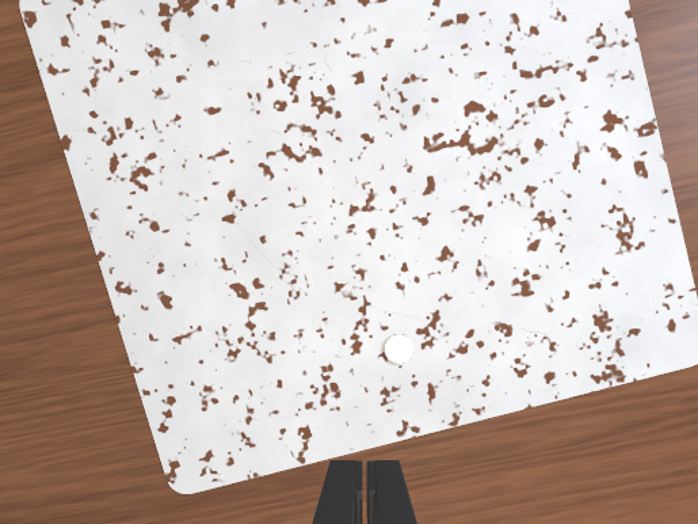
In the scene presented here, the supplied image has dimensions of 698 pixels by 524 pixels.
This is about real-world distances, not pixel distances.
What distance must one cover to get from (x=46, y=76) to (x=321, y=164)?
0.20 metres

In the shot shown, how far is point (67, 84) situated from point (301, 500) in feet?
1.13

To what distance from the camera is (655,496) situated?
1.008 feet

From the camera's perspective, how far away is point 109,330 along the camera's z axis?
32.7cm

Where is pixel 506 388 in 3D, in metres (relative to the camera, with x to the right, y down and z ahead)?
(0.114, 0.092, 0.310)

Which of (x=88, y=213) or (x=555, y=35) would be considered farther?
(x=88, y=213)

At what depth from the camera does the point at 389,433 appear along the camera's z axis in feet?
1.04

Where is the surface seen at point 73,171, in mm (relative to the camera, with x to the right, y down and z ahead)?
(-197, -64, 323)

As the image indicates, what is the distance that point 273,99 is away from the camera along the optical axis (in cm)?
31.2

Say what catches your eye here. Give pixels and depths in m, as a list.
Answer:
- coin (399, 348): 0.312 m

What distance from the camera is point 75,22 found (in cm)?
31.9

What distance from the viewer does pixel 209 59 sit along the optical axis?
1.030ft

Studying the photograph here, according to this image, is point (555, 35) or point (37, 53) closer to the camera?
point (555, 35)

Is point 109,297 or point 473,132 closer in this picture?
point 473,132

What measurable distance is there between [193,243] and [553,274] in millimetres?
258

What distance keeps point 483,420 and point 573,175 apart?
0.604 feet

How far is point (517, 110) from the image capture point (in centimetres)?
30.2

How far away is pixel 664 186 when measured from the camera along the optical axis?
0.30 m
